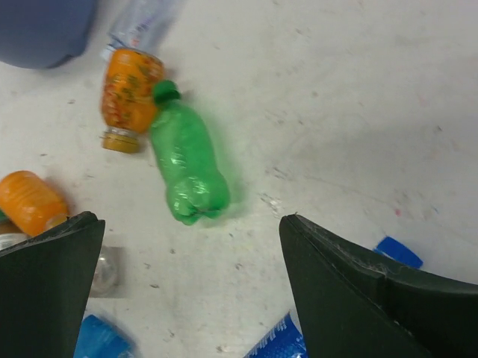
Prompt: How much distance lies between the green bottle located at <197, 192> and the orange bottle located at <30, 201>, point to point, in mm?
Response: That's roughly 236 millimetres.

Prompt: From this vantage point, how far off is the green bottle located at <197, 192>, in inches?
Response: Roughly 11.7 inches.

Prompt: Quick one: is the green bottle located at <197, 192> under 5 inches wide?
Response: yes

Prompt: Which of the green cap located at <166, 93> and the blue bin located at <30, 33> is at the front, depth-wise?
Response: The green cap, it seems.

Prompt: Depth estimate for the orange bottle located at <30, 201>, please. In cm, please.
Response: It's about 40.5 centimetres away.

